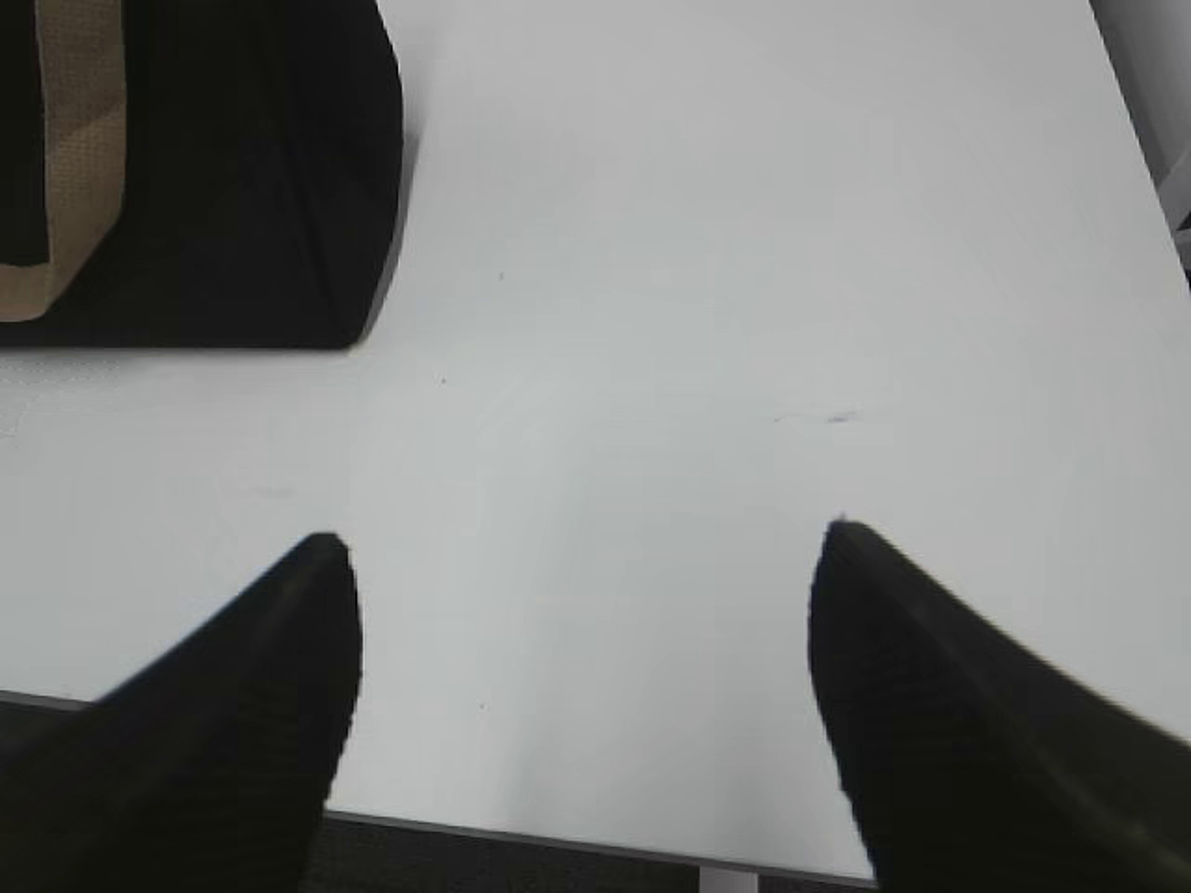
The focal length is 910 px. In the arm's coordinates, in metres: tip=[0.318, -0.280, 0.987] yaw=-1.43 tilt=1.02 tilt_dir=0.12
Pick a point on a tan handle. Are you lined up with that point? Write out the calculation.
Tan handle: at (80, 32)
Where the gripper would land if it went straight down: (564, 860)
Error right in the image ≈ -0.164 m
Error up in the image ≈ 0.236 m
Image right, in the arm's axes = (cos(yaw), sin(yaw)) = (cos(-1.43), sin(-1.43)) = (0.140, -0.990)
Image up, in the arm's axes = (-sin(yaw), cos(yaw)) = (0.990, 0.140)
Move = error right * image right + error up * image up = -0.164 * (0.140, -0.990) + 0.236 * (0.990, 0.140) = (0.211, 0.195) m
Target = tip + move = (0.318, -0.280) + (0.211, 0.195) = (0.529, -0.085) m
Distance to move = sqrt(0.211^2 + 0.195^2) = 0.287 m
Lined up (within 0.02 m)? 0.287 >= 0.02, so no
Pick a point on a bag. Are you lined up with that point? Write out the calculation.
Bag: at (200, 162)
Where the gripper would land if it went straight down: (564, 860)
Error right in the image ≈ -0.140 m
Error up in the image ≈ 0.231 m
Image right, in the arm's axes = (cos(yaw), sin(yaw)) = (cos(-1.43), sin(-1.43)) = (0.140, -0.990)
Image up, in the arm's axes = (-sin(yaw), cos(yaw)) = (0.990, 0.140)
Move = error right * image right + error up * image up = -0.140 * (0.140, -0.990) + 0.231 * (0.990, 0.140) = (0.209, 0.171) m
Target = tip + move = (0.318, -0.280) + (0.209, 0.171) = (0.527, -0.109) m
Distance to move = sqrt(0.209^2 + 0.171^2) = 0.270 m
Lined up (within 0.02 m)? 0.270 >= 0.02, so no
